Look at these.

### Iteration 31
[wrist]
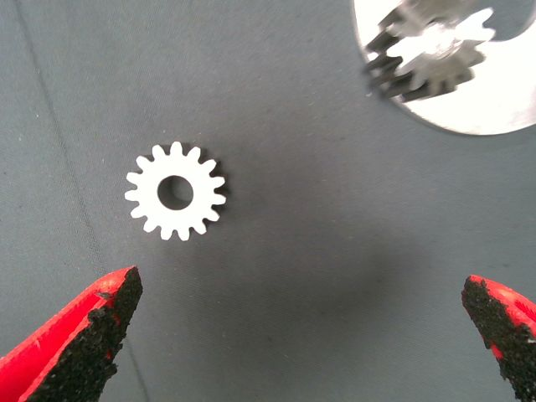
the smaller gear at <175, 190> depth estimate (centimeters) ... 16.2

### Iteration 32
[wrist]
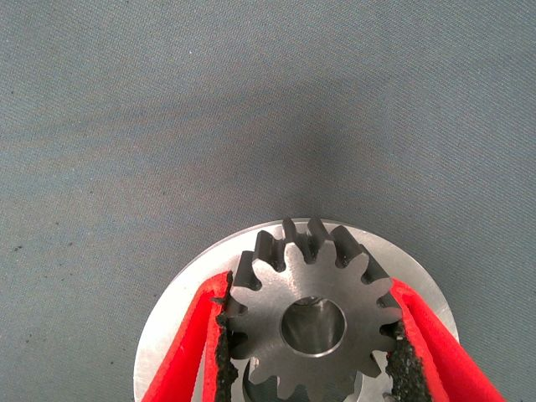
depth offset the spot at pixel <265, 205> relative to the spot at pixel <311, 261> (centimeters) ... 6.0
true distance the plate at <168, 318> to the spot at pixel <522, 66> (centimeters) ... 18.1
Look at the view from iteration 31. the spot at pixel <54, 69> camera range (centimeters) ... 15.3
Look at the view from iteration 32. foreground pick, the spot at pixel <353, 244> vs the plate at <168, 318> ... spot at pixel <353, 244>

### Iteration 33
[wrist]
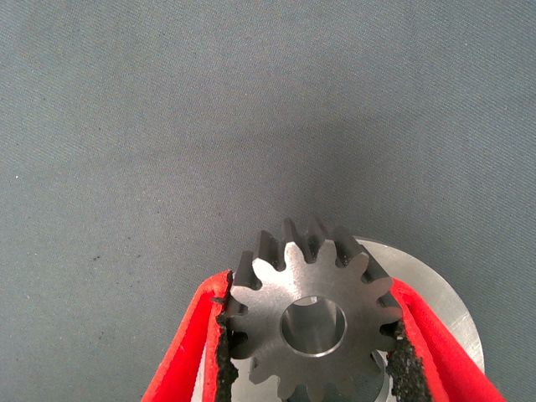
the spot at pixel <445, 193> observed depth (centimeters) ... 15.2
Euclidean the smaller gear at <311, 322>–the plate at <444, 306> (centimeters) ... 10.3
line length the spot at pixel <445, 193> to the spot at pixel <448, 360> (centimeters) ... 10.3
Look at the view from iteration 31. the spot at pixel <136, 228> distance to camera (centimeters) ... 17.0
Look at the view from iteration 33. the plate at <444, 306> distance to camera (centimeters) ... 15.5
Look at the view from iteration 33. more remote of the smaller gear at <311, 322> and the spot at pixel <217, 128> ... spot at pixel <217, 128>
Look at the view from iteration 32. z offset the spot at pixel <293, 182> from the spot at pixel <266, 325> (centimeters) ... 5.8
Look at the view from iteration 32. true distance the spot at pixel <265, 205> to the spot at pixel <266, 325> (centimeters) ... 6.5
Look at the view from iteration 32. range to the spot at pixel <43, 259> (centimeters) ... 13.0
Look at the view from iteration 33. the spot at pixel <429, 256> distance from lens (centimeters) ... 15.6
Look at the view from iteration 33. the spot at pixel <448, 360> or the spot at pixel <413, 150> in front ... spot at pixel <448, 360>
